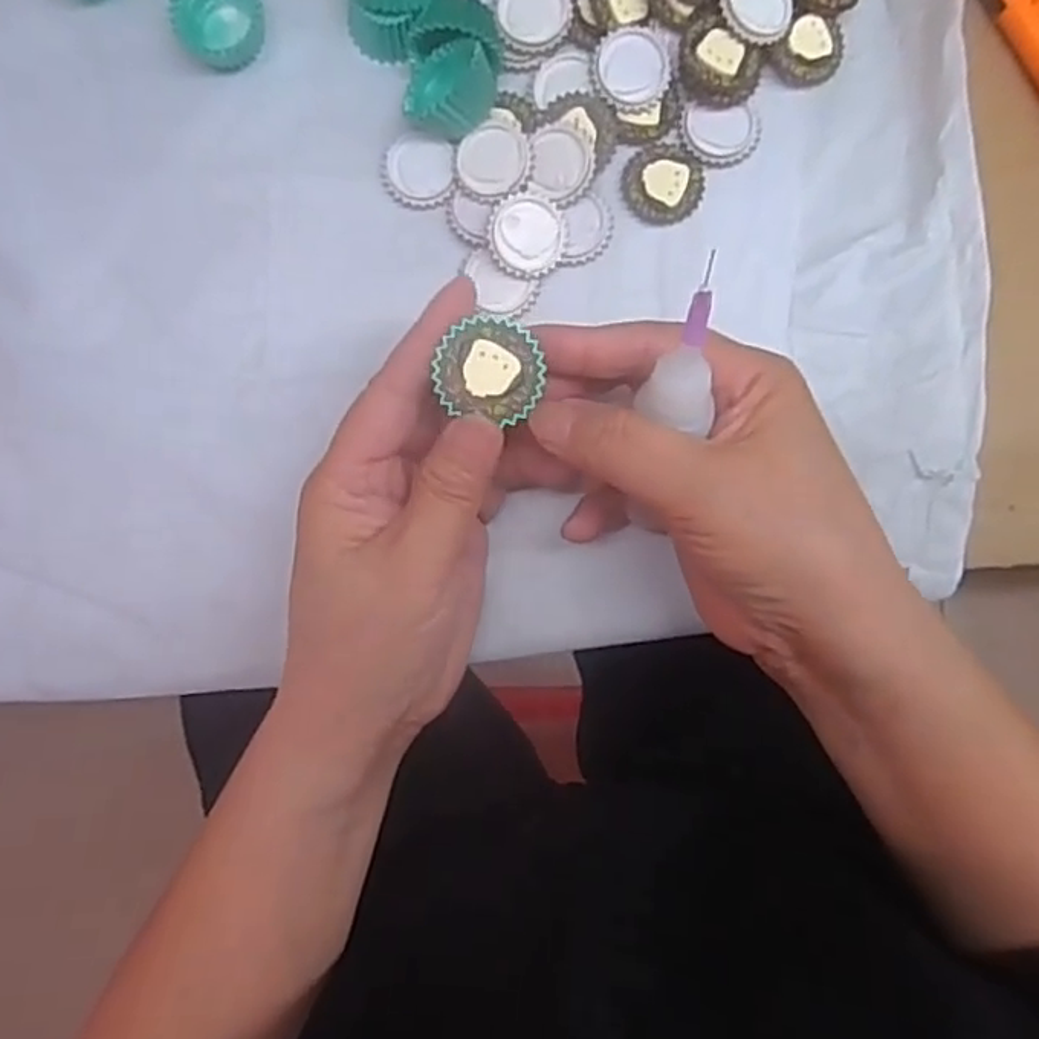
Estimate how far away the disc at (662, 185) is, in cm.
32.2
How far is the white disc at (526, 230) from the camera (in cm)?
31.6
